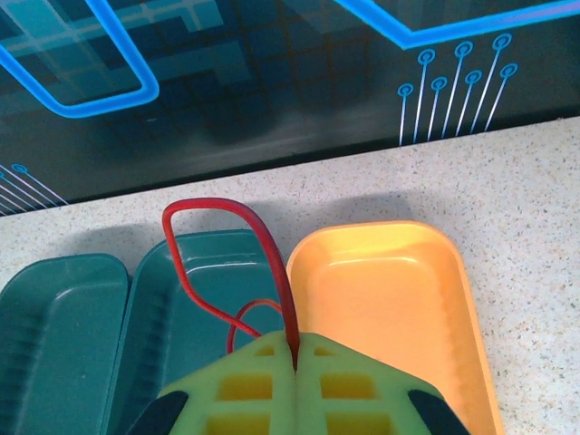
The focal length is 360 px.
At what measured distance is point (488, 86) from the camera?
0.399 meters

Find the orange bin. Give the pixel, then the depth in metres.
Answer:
(390, 299), 0.375 metres

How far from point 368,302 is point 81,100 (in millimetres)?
378

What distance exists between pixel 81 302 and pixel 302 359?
1.517 feet

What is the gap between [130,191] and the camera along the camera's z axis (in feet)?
1.723

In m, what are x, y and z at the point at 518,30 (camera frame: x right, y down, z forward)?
(0.221, -0.186, 0.342)

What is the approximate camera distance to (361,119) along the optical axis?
43.2cm

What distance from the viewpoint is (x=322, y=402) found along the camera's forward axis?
0.199 ft

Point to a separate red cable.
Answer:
(227, 206)

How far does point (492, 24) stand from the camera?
0.335 meters

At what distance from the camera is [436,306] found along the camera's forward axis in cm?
36.2

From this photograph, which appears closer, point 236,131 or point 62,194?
point 236,131

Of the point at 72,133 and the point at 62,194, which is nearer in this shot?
the point at 72,133

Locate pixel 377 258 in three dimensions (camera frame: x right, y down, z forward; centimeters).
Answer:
(9.5, 4.2, 39.4)

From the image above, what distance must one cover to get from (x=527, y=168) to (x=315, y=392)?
45.9cm

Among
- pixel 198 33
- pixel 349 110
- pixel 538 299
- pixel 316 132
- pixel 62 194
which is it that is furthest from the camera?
pixel 62 194

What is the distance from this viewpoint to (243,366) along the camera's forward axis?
2.89 inches

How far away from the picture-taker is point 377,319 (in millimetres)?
369
